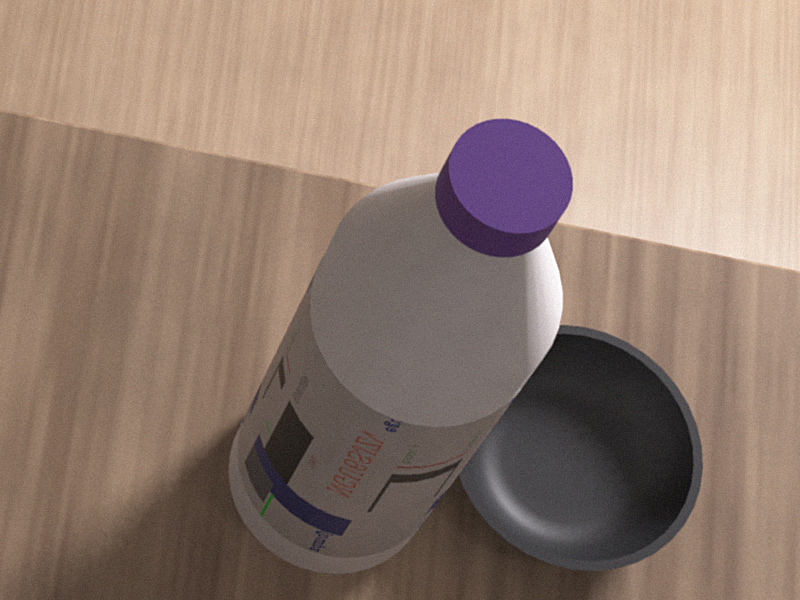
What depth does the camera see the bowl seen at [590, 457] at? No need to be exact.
763mm
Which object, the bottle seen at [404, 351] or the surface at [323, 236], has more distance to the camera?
the surface at [323, 236]
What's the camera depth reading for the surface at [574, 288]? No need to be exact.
791mm
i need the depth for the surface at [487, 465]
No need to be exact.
752mm
